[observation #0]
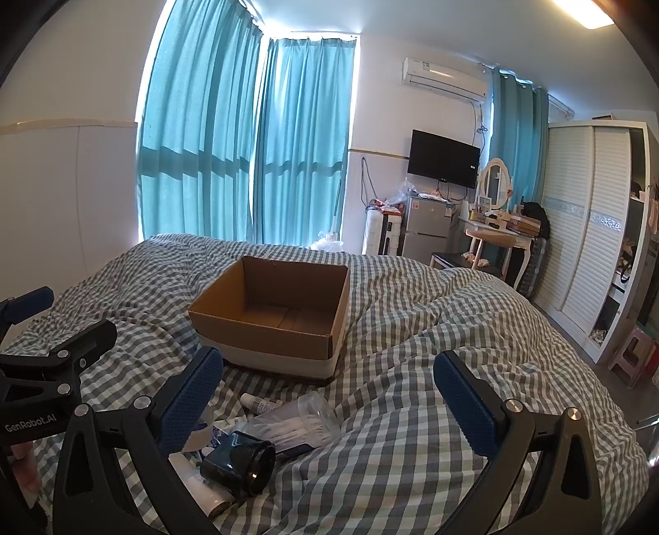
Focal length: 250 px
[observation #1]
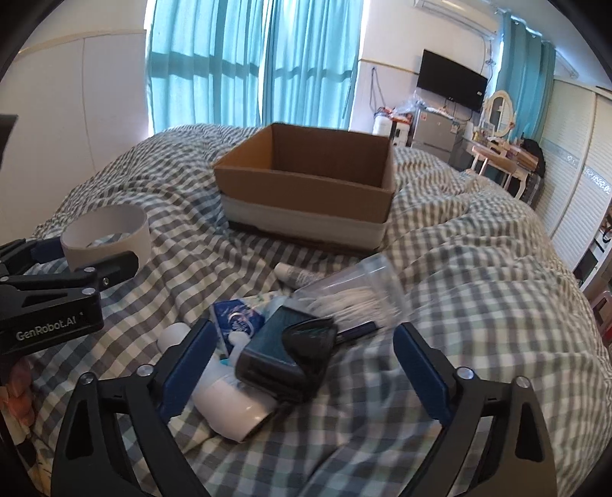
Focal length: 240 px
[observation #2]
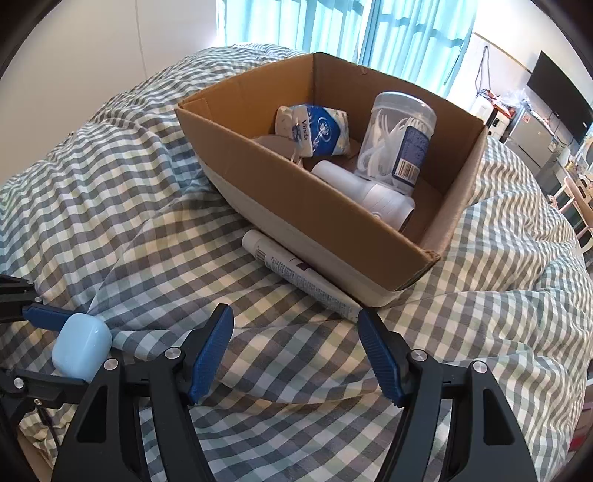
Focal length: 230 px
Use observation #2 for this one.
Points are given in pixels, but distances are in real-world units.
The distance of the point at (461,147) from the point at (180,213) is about 1ft.
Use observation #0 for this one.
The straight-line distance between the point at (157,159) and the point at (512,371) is 5ft.
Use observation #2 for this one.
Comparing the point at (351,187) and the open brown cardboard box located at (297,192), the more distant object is the point at (351,187).
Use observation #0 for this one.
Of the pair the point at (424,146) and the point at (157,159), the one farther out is the point at (424,146).
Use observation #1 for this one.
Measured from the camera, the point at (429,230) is 1ft away.
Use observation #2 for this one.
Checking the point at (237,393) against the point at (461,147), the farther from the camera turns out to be the point at (461,147).
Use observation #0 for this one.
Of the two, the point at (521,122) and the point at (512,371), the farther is the point at (521,122).
